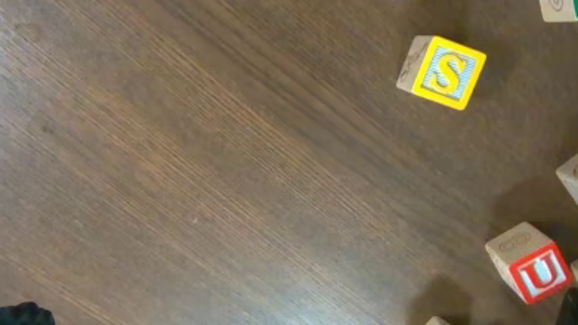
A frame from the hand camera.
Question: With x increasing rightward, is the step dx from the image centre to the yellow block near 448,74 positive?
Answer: yes

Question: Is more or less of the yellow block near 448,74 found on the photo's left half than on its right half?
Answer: less

